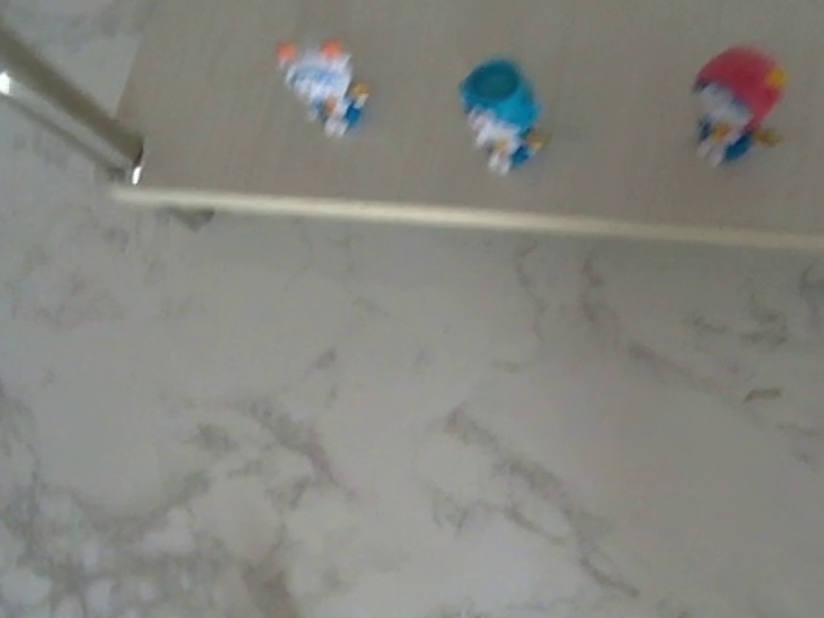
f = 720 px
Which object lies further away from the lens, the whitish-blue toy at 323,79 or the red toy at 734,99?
The whitish-blue toy

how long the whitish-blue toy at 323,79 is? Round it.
2 in

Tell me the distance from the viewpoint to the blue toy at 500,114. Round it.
11 in

